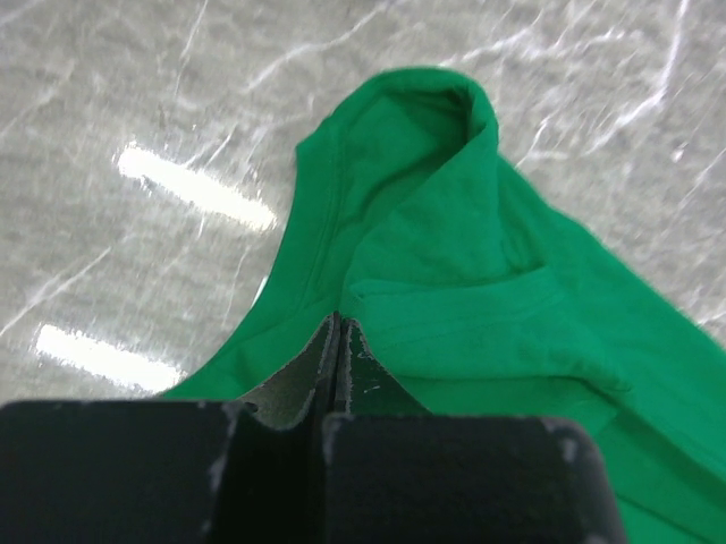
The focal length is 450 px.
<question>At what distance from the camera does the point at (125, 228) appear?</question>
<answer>The distance between the lens and the point at (125, 228) is 21.7 cm.</answer>
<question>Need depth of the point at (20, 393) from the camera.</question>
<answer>Seen from the camera, the point at (20, 393) lies at a depth of 20.5 cm.</answer>
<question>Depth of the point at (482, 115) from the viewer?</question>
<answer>The distance from the camera to the point at (482, 115) is 24.7 cm.</answer>
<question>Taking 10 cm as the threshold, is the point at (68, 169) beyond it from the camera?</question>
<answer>yes</answer>
